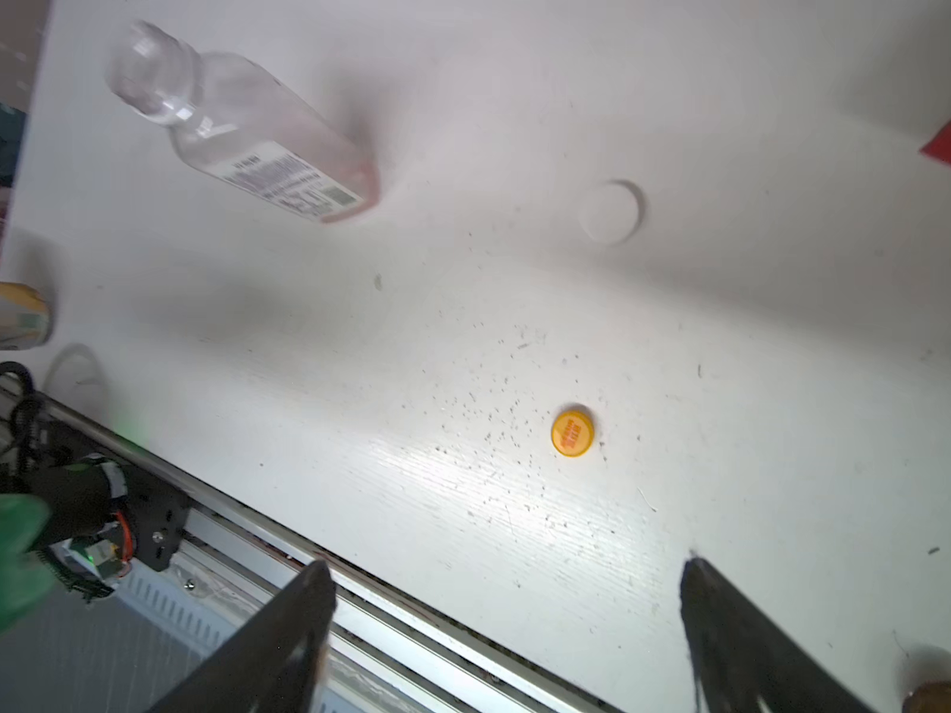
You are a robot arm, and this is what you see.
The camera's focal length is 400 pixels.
<question>how far sideways is the orange cap from the tool tip
Answer in a sentence.</question>
<answer>Seen from the wrist camera, the orange cap is offset from the fingertips by 43 mm to the right.</answer>
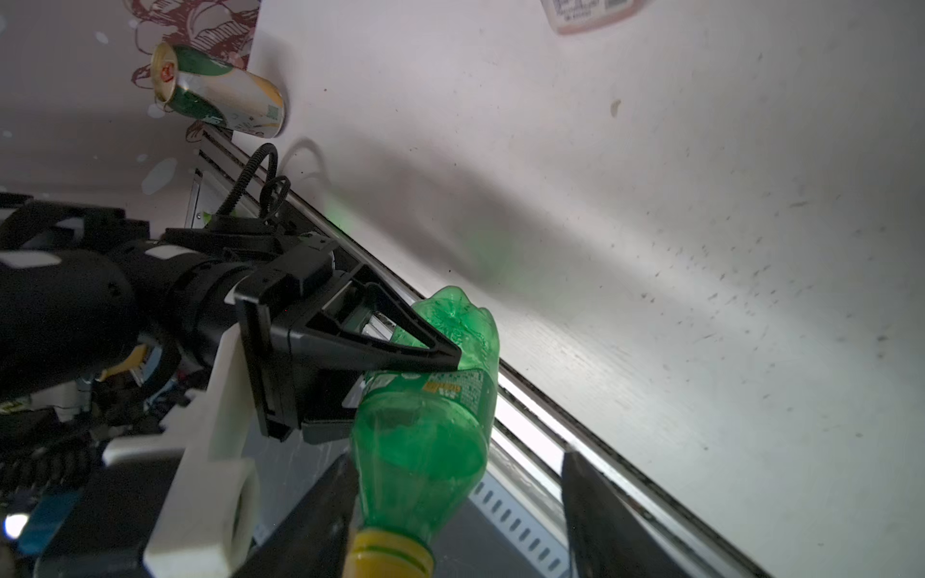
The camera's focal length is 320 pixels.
<question>how far sideways is the orange-yellow cap from the tool tip
Answer in a sentence.</question>
<answer>Seen from the wrist camera, the orange-yellow cap is offset from the fingertips by 24 mm to the left.</answer>
